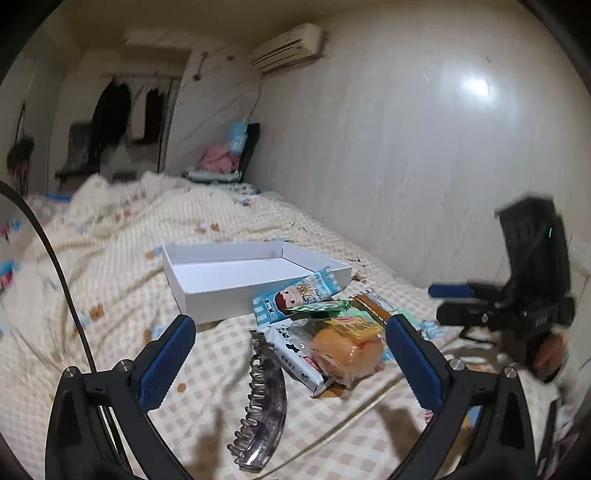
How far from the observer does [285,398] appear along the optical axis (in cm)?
14.6

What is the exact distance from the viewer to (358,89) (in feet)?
2.96

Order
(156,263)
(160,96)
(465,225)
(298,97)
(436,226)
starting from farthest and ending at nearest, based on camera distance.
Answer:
1. (160,96)
2. (298,97)
3. (436,226)
4. (465,225)
5. (156,263)

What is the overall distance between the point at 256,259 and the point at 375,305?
274 millimetres

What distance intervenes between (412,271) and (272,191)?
40.23 inches

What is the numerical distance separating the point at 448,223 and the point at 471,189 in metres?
0.16

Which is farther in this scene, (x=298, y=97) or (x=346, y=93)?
(x=298, y=97)

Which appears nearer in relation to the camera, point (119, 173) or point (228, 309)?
point (228, 309)

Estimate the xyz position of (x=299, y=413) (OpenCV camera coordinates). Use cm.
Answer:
(0.7, 12.1, 13.8)

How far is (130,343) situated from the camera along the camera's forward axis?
0.20 metres

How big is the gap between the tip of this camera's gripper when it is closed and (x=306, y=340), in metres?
0.10

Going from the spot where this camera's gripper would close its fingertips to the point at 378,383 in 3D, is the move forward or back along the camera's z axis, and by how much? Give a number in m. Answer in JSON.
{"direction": "forward", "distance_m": 0.025}

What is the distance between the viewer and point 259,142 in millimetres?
1681

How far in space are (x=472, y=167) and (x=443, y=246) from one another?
0.32 m

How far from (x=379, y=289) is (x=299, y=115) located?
1318 mm

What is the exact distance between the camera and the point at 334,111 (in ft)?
3.44

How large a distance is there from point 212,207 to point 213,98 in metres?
1.84

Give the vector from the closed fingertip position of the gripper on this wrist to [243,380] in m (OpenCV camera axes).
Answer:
(-0.039, 0.074, 0.036)

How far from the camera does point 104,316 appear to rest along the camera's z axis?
22.8 cm

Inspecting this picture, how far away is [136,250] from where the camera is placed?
16.29 inches

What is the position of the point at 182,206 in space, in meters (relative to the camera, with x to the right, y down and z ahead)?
(-0.315, -0.134, 0.607)

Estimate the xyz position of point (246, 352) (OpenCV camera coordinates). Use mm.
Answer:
(-40, 92, 191)

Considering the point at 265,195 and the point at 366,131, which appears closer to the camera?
the point at 366,131

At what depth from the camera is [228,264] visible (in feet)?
1.41

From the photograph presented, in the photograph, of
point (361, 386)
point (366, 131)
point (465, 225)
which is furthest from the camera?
point (366, 131)

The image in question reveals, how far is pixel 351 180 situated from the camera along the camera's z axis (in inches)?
40.24

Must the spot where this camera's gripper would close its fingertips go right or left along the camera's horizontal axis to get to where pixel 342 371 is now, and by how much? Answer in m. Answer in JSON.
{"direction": "right", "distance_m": 0.040}
